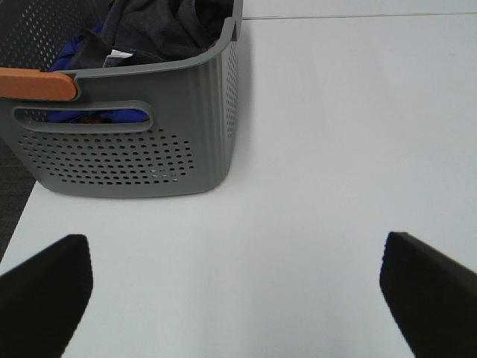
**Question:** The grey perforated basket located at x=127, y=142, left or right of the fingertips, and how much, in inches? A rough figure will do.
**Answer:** 4 inches to the left.

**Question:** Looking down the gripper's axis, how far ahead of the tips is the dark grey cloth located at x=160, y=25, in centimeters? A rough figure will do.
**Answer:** 43 centimeters.

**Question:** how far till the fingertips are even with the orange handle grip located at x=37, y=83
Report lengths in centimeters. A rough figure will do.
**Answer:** 19 centimeters.

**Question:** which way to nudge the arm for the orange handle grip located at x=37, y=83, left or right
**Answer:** Left.

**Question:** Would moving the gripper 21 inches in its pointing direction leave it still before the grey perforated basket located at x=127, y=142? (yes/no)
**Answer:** No.

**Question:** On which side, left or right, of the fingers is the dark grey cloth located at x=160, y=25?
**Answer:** Left.

